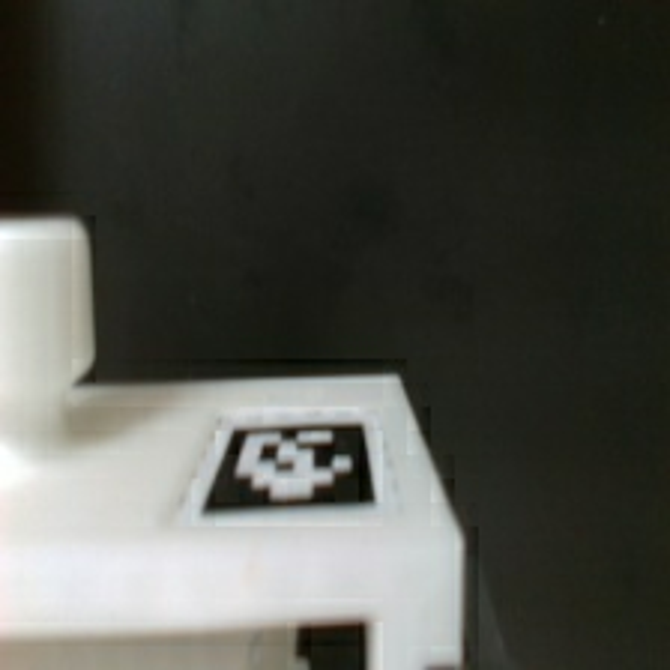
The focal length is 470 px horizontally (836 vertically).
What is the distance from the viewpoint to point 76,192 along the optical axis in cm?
12.7

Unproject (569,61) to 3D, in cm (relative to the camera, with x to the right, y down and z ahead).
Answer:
(6.1, -4.0, 12.5)

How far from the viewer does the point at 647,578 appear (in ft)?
0.478

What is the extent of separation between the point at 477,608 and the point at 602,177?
3.11 inches

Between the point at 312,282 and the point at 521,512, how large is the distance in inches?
2.90

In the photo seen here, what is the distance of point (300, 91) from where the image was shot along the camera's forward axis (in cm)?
12.5

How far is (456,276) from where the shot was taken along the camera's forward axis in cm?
13.2

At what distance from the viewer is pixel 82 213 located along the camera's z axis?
128 mm

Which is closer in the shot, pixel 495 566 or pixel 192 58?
pixel 192 58

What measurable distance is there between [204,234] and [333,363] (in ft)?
0.134

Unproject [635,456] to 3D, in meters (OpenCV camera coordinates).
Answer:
(0.087, 0.021, 0.140)

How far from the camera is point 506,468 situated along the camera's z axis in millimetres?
140

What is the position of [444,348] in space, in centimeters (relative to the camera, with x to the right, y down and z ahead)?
(3.0, 0.3, 13.5)

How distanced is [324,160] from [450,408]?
2.12 inches

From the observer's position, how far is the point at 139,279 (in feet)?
0.429

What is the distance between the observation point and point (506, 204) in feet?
0.426

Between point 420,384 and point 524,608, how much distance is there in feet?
0.174

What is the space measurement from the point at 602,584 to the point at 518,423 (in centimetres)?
4.1

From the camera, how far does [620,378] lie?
0.137 meters

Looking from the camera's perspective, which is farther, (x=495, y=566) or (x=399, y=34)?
(x=495, y=566)
